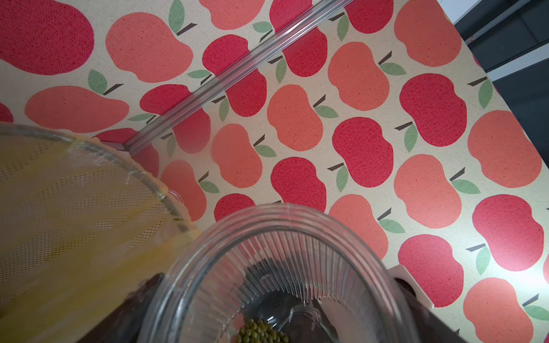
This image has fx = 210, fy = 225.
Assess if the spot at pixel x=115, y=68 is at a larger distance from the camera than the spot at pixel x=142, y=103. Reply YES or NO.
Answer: NO
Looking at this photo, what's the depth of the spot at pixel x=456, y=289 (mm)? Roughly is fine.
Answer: 565mm
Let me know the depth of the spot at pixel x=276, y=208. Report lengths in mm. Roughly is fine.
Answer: 90mm
